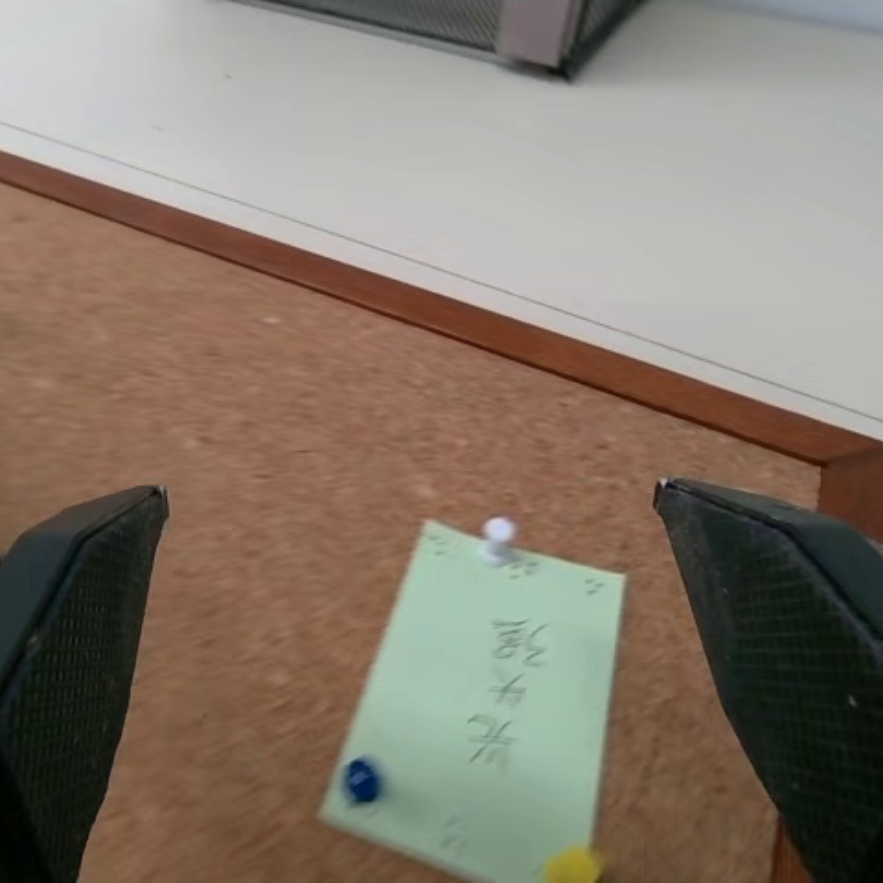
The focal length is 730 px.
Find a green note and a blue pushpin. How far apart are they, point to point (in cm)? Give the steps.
Green note: at (482, 712), depth: about 15.4 cm
Blue pushpin: at (363, 782), depth: about 14.1 cm
Offset across the image: about 2.7 cm
Depth offset = 15.4 - 14.1 = 1.3 cm
Distance = sqrt(offset across the image^2 + depth offset^2) = sqrt(2.7^2 + 1.3^2) = 3.0 cm
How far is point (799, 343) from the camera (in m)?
0.253
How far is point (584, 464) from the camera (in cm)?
20.1
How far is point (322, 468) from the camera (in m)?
0.199
